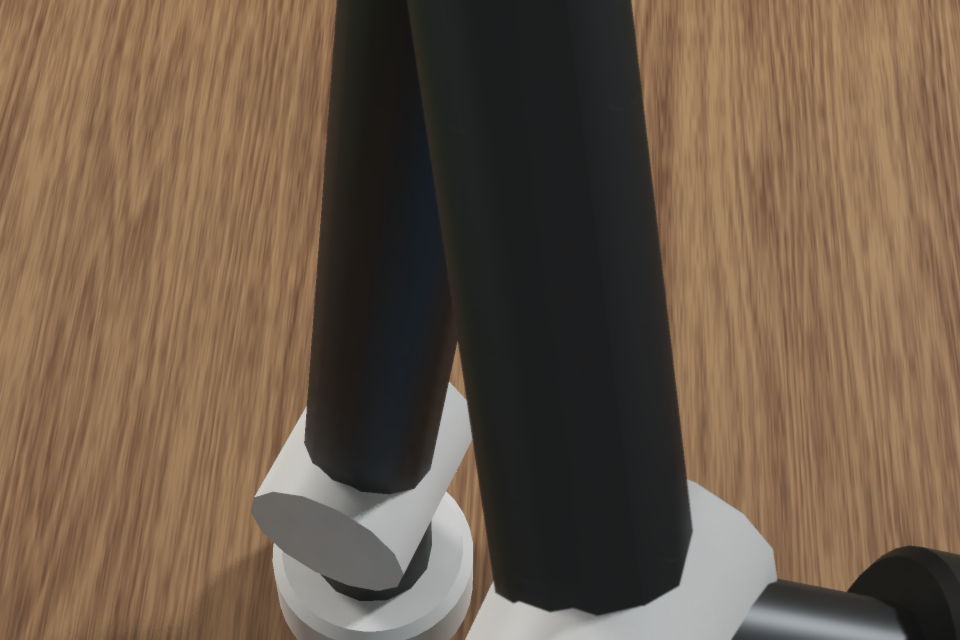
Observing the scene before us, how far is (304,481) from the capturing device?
0.623 m

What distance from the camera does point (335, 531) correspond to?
2.067 ft

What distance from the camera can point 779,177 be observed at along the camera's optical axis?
2.812ft

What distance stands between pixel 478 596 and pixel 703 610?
1.153ft

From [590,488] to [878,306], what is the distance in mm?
467

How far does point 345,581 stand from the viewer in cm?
66.2

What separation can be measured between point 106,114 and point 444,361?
0.370 metres

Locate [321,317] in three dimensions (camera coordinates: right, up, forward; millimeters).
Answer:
(-47, 1, 548)

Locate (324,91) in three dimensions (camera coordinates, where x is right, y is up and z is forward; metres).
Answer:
(-0.075, 0.110, 0.882)

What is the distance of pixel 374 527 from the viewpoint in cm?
61.9

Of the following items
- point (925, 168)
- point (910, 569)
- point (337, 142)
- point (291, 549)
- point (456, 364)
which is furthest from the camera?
point (925, 168)

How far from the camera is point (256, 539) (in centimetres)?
75.1

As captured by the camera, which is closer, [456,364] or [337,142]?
[337,142]

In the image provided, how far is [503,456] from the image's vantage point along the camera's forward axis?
0.384 m

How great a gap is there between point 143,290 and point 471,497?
179mm

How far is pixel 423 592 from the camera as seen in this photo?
0.700 metres

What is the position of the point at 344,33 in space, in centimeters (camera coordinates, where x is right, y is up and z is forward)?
(-3.2, 6.8, 43.5)

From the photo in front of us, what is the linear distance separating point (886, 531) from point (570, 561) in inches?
15.84

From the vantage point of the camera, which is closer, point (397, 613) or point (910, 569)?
point (910, 569)

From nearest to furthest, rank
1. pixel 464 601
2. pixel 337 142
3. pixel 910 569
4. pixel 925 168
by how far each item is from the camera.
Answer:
1. pixel 910 569
2. pixel 337 142
3. pixel 464 601
4. pixel 925 168

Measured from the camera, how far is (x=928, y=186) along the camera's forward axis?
0.855m

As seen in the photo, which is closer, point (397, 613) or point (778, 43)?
point (397, 613)

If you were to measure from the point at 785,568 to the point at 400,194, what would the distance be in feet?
1.116
